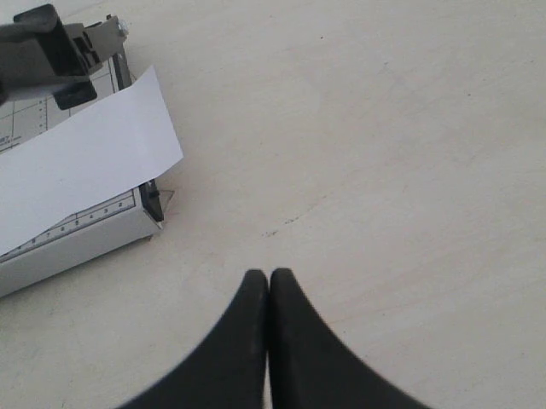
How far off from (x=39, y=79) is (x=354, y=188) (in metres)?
0.197

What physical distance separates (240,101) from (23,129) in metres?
0.178

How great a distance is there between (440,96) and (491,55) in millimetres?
57

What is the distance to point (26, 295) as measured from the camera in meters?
0.299

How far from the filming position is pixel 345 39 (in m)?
0.381

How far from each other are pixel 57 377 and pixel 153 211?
114mm

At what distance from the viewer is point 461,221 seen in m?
0.261

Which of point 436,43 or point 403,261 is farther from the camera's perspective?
point 436,43

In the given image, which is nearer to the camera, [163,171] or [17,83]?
[17,83]

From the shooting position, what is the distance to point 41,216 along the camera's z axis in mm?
288

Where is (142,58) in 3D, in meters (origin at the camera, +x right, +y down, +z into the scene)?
(-0.128, -0.125, 0.433)

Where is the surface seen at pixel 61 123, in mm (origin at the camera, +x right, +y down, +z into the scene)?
(-166, -46, 340)

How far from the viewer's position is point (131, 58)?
438 millimetres

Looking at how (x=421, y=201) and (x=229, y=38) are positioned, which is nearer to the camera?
(x=421, y=201)

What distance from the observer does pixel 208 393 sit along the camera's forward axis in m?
0.063

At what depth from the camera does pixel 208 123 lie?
35.8cm

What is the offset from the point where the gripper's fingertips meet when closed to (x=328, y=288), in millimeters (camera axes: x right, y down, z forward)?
(36, 31, 134)

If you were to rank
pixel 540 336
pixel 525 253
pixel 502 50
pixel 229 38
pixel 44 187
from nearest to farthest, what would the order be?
pixel 540 336
pixel 525 253
pixel 44 187
pixel 502 50
pixel 229 38

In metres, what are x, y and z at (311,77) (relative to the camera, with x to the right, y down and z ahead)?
(0.037, -0.089, 0.362)

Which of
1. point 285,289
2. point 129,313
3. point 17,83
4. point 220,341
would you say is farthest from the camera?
point 129,313

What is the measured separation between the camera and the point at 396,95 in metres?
0.330

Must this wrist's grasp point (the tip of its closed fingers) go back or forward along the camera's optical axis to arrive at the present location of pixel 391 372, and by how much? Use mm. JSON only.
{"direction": "forward", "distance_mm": 102}

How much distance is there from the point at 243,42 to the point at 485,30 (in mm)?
212

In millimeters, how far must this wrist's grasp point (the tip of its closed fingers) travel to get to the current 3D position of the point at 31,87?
143

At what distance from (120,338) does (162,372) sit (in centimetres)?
3.8

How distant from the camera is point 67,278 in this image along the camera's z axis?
30.0 centimetres

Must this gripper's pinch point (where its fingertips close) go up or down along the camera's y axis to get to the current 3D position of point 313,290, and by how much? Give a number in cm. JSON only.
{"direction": "down", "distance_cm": 3.2}
